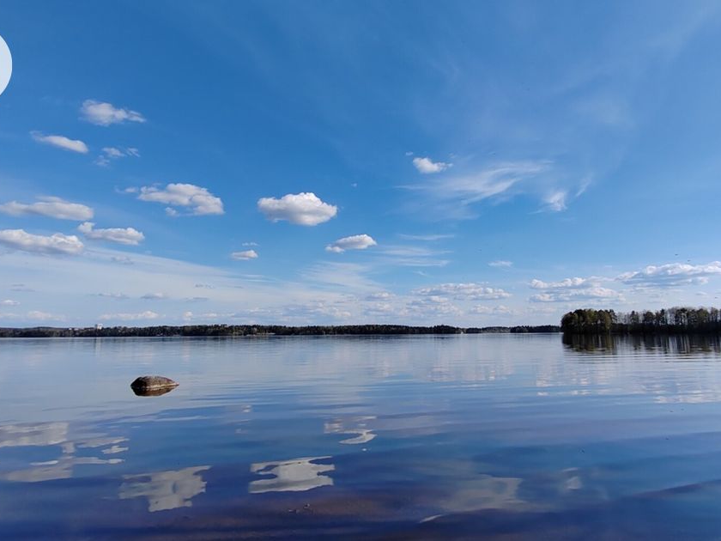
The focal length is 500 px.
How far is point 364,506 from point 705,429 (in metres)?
12.8

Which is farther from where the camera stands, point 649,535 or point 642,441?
point 642,441

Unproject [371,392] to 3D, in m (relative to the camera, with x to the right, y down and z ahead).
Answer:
(0.69, 6.88, 28.19)

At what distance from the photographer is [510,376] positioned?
35764 millimetres

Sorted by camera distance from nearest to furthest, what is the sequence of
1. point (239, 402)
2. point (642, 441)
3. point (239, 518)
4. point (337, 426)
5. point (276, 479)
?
1. point (239, 518)
2. point (276, 479)
3. point (642, 441)
4. point (337, 426)
5. point (239, 402)

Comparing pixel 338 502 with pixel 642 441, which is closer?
pixel 338 502

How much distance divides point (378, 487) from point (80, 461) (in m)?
8.92

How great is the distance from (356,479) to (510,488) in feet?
11.6

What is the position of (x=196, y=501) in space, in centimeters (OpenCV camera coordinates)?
(-331, 477, 1083)

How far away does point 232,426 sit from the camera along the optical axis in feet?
62.9

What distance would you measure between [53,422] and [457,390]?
18988mm

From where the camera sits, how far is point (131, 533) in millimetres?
9337

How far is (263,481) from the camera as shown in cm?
1203

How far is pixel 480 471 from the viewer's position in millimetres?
12180

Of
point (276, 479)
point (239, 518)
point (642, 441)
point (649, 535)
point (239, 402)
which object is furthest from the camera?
point (239, 402)

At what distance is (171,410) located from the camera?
24.0 metres

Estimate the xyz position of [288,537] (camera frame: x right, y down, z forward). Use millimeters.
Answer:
(-1176, 4542, 8711)

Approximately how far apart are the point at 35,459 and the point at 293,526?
396 inches

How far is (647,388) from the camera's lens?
86.5 ft

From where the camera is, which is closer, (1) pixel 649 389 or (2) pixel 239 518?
(2) pixel 239 518

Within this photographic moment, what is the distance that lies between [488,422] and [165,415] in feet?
44.8

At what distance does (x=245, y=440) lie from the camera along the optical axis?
54.7 feet

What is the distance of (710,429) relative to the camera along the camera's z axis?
1567 cm
